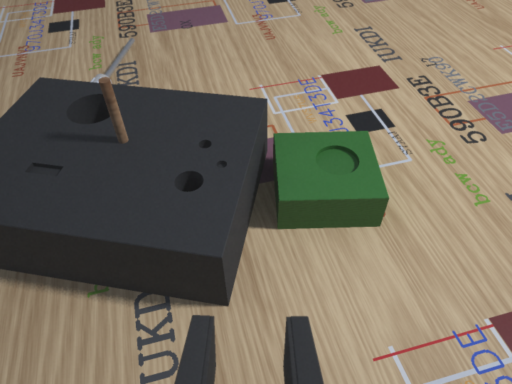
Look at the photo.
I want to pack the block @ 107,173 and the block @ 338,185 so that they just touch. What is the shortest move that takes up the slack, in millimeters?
7 mm
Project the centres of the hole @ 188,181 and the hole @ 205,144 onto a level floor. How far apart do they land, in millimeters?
37 mm
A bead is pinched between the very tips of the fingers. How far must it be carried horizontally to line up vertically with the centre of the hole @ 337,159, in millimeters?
183 mm
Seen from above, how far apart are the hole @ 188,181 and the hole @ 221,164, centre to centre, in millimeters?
25 mm
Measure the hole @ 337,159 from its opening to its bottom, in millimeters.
4 mm
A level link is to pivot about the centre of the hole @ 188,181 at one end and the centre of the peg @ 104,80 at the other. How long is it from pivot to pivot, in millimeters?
65 mm
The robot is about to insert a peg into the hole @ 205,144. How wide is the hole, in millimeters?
9 mm
